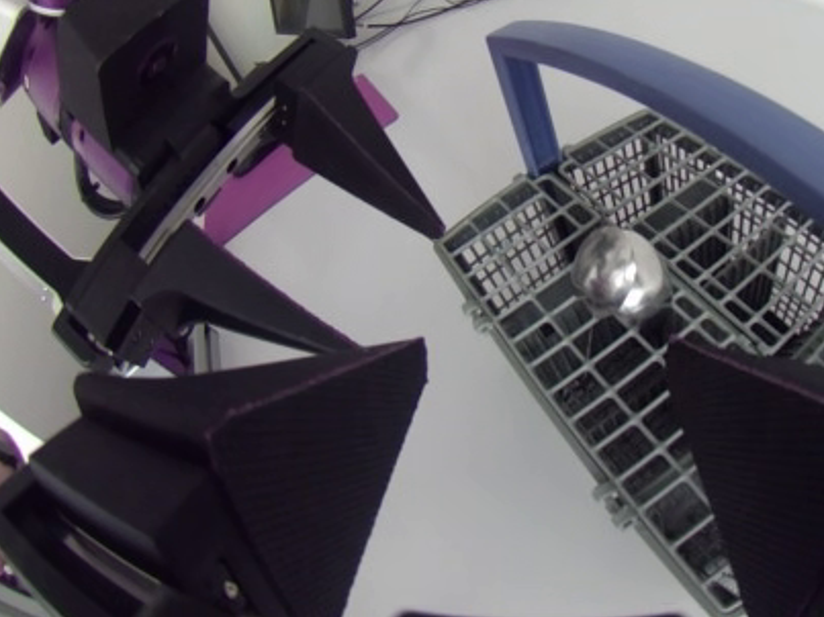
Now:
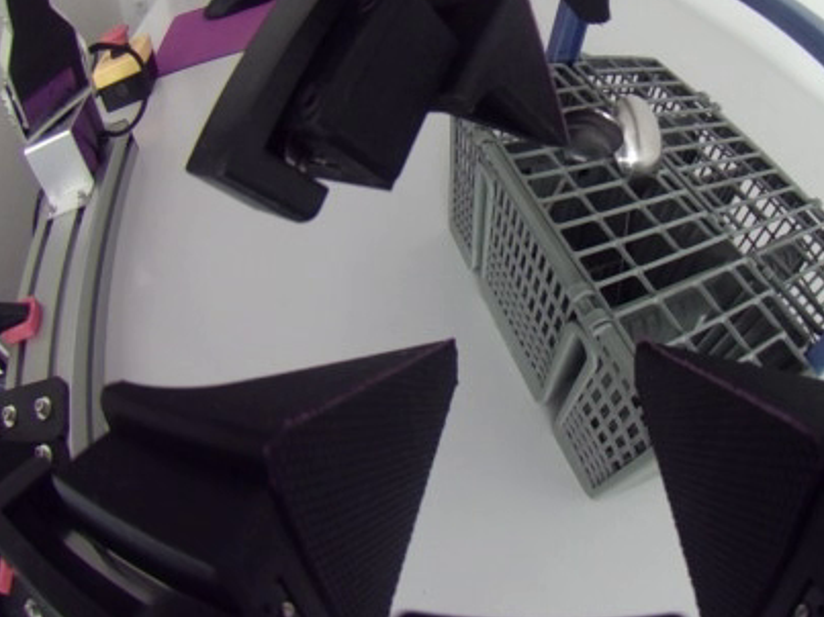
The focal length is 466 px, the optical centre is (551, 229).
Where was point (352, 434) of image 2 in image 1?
on the gripper
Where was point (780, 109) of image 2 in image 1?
[812, 51]
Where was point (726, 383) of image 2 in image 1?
on the gripper
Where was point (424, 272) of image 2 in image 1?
[493, 389]
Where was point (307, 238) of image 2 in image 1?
hidden
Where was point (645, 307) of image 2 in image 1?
[644, 462]
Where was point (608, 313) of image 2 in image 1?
[609, 475]
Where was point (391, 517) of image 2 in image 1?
on the gripper
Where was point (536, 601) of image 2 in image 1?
out of view
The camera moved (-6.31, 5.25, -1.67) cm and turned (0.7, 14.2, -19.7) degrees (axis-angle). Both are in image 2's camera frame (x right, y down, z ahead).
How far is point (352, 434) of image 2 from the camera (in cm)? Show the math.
Same point in image 1: it moves with the camera, so can't triangulate
Depth by eye ≈ 6.5 cm
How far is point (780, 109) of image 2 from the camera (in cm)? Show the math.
Same point in image 1: (812, 51)
Lens distortion: too large to triangulate
Depth by eye ≈ 56.7 cm
